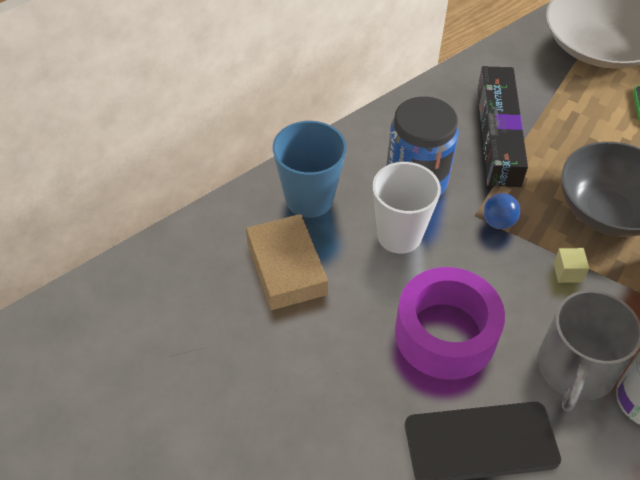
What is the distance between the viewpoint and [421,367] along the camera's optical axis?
0.842 m

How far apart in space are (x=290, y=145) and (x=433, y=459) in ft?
1.303

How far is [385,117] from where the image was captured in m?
1.079

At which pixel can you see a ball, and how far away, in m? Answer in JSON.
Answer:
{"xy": [501, 211], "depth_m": 0.932}

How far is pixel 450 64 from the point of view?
3.758ft

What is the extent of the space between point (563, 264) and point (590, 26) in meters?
0.470

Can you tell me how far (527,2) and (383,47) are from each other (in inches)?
41.58

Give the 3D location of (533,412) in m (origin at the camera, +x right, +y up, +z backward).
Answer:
(0.216, -0.175, -0.814)

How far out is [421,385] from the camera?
839mm

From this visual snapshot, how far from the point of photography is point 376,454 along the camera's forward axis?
793mm

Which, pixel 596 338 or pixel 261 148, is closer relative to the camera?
pixel 596 338

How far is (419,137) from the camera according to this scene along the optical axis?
90.3 centimetres

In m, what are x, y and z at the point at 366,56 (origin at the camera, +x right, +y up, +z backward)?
(0.093, 0.368, -1.609)

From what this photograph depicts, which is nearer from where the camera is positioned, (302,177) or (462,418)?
(462,418)

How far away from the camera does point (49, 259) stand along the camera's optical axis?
139.7cm

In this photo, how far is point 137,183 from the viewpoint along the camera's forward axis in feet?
4.645

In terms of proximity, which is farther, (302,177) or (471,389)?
(302,177)

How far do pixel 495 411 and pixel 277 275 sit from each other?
0.892 feet

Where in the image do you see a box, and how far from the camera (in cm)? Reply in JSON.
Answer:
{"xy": [286, 262], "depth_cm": 89.7}
